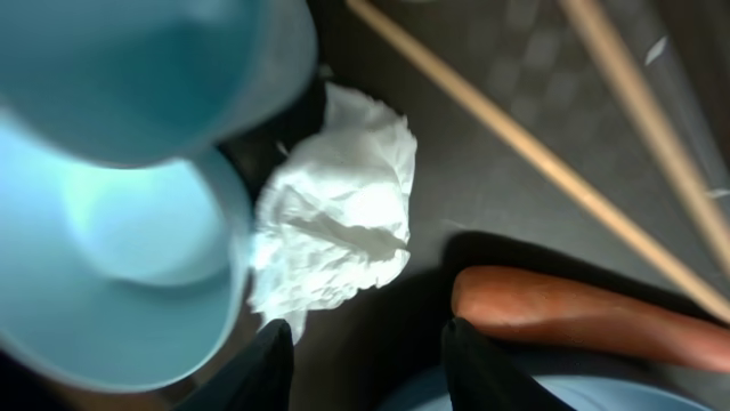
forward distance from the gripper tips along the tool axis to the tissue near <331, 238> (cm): 4
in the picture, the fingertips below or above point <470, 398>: above
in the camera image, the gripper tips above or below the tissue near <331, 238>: below
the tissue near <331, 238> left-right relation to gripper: left
